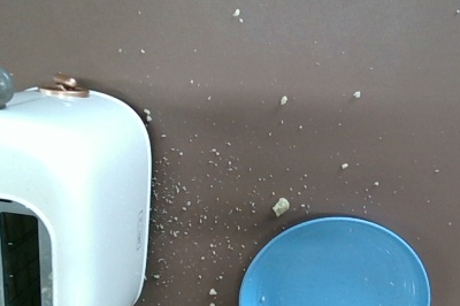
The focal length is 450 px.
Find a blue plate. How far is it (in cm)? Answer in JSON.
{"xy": [335, 297], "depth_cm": 48.0}
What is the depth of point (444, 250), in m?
0.469
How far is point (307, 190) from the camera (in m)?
0.447
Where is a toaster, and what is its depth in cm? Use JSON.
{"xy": [51, 169], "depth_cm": 27.5}
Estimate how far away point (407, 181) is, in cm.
44.4
